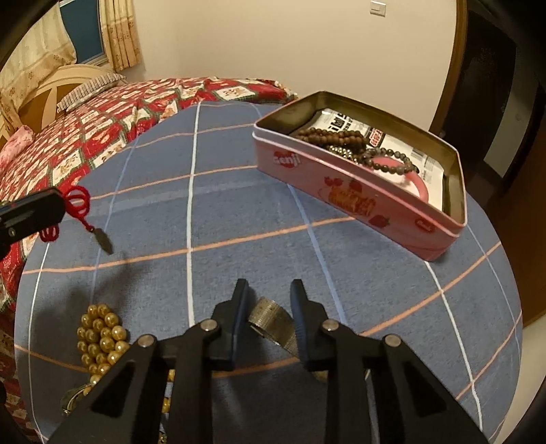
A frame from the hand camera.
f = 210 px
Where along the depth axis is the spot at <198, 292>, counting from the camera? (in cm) 12.6 cm
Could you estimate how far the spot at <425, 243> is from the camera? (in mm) 126 mm
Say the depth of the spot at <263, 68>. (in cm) 117.0 cm
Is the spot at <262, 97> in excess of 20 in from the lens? no
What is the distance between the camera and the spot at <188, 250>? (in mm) 145 mm
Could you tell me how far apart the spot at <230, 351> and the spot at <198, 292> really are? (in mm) 67 mm
